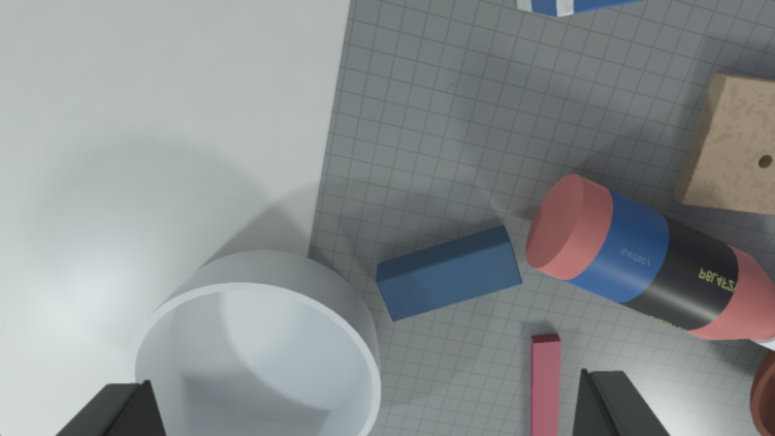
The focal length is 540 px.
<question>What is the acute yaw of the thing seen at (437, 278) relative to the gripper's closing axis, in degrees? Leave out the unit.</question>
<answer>17</answer>
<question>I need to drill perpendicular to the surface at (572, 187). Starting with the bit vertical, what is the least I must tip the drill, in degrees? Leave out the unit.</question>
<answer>90</answer>
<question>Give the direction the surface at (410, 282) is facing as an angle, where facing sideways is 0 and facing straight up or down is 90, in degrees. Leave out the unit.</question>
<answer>90</answer>
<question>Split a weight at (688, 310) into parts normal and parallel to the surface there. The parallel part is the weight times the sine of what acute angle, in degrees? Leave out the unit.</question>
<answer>17</answer>
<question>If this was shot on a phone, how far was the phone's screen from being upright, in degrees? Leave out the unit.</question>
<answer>67</answer>
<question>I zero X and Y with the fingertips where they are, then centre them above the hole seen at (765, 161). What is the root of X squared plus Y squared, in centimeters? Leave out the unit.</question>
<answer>17</answer>
